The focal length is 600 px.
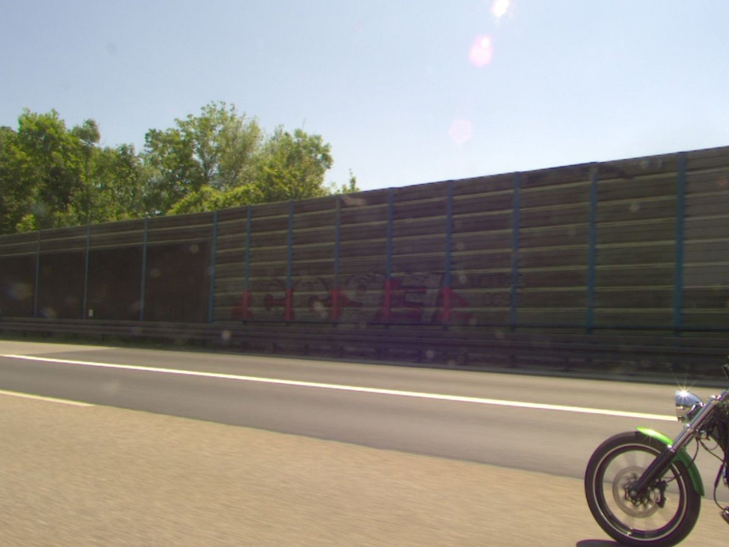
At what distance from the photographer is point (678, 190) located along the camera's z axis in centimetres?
1336

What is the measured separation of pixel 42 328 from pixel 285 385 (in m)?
19.4

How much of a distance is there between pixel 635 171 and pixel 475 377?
6.25 metres

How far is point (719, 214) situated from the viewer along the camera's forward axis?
12.8 m

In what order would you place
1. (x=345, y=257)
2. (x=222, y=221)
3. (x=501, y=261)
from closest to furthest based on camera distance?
(x=501, y=261), (x=345, y=257), (x=222, y=221)

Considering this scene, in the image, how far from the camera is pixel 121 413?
8394mm

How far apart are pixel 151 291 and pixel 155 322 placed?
2485 millimetres

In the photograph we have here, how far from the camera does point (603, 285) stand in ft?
46.6

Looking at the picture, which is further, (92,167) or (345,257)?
(92,167)

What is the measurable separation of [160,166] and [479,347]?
3054 cm

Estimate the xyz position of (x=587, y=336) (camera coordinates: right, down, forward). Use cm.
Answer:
(505, 138, 1316)

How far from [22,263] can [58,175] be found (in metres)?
16.6

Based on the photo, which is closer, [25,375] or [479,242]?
[25,375]

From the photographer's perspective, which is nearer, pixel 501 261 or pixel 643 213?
pixel 643 213

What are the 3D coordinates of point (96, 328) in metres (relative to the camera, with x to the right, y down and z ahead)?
(-10.43, 2.11, 24.29)

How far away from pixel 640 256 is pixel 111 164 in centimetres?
3525

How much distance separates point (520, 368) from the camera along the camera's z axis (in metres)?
14.1

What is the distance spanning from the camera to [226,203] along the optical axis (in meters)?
25.7

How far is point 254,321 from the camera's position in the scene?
830 inches

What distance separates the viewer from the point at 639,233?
45.2 ft

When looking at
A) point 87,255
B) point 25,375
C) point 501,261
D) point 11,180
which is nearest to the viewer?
point 25,375

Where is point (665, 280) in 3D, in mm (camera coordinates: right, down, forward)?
(6984, 160, 13368)

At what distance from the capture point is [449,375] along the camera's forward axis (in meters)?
12.9
